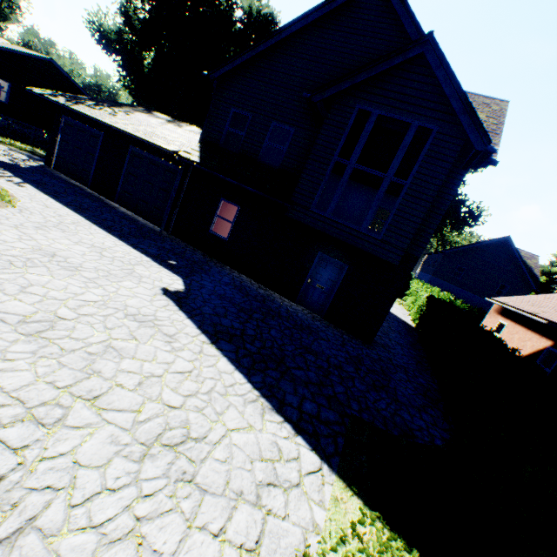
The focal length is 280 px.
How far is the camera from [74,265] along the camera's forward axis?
6480mm

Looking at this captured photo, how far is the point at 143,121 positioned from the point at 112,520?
17.4m

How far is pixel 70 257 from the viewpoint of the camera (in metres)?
6.79

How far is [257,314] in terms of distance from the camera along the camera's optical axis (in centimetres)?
838

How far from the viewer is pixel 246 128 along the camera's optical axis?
447 inches

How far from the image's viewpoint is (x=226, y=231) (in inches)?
674

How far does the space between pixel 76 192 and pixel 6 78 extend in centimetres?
1838

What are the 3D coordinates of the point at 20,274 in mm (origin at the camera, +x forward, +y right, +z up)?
(5293, -4904, 74)

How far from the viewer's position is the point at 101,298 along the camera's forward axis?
5699mm

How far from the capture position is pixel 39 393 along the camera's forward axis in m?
3.27

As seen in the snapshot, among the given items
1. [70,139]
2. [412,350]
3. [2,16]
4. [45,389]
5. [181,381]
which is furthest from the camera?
[2,16]

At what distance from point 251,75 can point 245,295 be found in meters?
8.90

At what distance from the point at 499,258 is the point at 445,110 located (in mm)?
34281

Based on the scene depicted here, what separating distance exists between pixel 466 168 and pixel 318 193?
453 cm

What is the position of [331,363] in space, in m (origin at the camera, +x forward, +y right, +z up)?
(7.36, 1.39, -2.24)

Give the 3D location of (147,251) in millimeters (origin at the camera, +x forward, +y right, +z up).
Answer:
(9516, -4475, 907)

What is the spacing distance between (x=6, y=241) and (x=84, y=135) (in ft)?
39.1

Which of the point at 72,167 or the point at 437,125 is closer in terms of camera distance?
the point at 437,125

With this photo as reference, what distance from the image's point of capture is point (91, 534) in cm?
233

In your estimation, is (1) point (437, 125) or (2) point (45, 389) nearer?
(2) point (45, 389)

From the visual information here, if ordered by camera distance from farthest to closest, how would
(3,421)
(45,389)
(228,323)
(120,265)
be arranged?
1. (120,265)
2. (228,323)
3. (45,389)
4. (3,421)

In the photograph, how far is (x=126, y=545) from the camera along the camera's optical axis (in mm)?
2357

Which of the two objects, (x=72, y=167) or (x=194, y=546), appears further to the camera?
(x=72, y=167)
